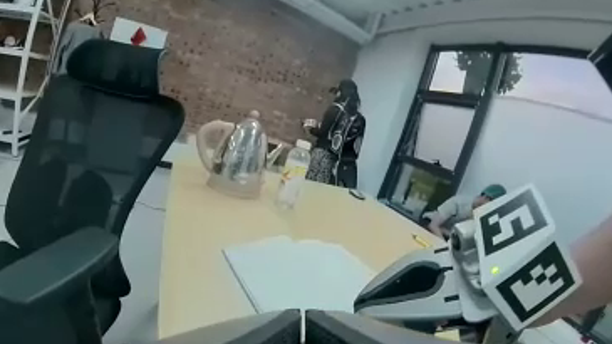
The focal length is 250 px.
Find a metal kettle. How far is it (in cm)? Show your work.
Pixel: (237, 161)
Edges: (207, 166), (267, 151)
Size in the image = √((267 − 207)² + (166 − 151)²) = 62 px
Real size ≈ 17.4 cm
Depth = focal length × real size / size in the image = 250 × 17.4 / 62 = 70.2 cm
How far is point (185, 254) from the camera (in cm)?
36.6
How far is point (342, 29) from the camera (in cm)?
320.4
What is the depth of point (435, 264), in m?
0.224
